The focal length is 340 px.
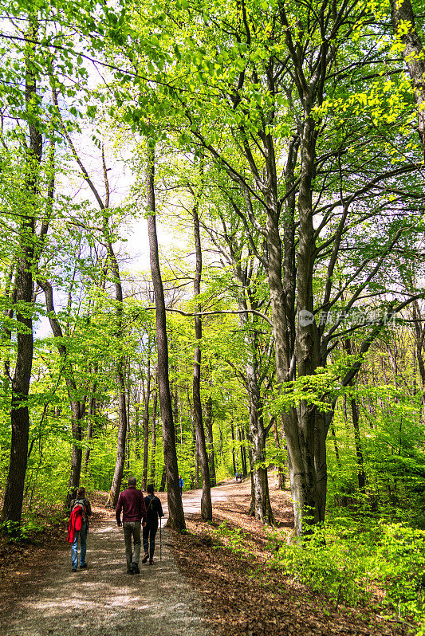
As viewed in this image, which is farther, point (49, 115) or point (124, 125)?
point (124, 125)

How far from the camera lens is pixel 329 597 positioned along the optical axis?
6.18 m

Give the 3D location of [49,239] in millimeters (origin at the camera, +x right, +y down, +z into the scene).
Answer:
(-3521, -1691, 7301)

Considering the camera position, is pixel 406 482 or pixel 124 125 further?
pixel 124 125

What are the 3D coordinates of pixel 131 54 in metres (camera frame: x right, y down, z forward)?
(-0.97, -3.17, 4.07)

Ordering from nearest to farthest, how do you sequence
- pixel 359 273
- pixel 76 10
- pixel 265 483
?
pixel 76 10
pixel 359 273
pixel 265 483

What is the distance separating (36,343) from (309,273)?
282 inches

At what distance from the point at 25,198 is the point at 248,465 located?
1868 inches

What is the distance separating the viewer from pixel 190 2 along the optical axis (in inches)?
221

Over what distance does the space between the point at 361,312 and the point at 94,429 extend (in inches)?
576

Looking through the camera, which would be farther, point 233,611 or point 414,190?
point 414,190

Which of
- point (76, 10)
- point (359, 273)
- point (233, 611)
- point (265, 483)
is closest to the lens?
point (76, 10)

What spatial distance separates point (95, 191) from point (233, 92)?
10.5 metres

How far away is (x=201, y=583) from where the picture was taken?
6.32 m

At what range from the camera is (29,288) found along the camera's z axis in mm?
8651

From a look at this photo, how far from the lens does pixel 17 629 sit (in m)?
4.38

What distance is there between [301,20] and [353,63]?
1.64 meters

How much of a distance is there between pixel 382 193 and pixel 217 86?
163 inches

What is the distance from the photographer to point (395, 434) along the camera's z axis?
28.5 feet

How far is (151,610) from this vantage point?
4979 millimetres

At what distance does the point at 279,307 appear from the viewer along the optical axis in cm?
759

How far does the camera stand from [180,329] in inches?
584

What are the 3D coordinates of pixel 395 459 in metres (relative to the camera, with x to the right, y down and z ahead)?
(4.39, 3.40, 8.15)
